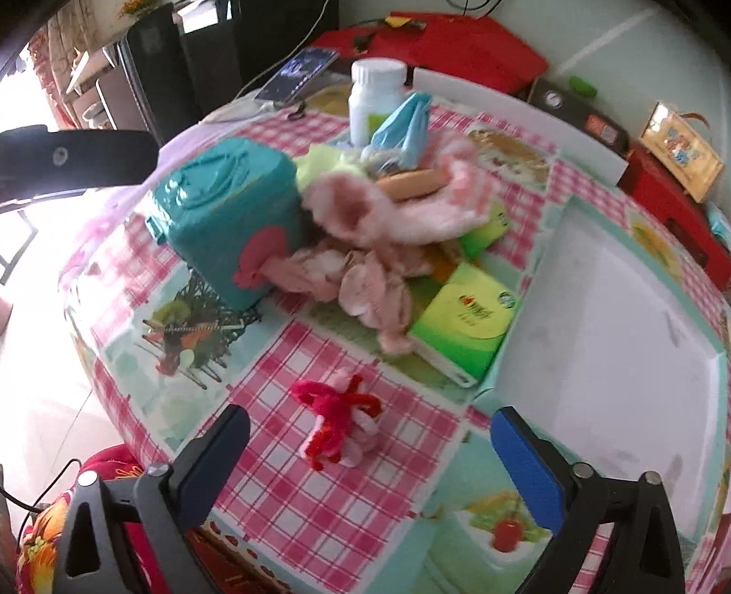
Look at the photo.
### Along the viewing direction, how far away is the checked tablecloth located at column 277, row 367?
About 16.7 centimetres

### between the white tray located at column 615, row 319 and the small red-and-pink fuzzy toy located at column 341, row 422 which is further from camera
The white tray

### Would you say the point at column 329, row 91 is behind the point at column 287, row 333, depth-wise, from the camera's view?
Yep

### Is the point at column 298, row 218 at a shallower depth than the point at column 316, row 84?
Yep

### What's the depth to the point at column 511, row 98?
About 35.6 centimetres

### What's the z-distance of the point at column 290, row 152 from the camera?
About 29.0 centimetres

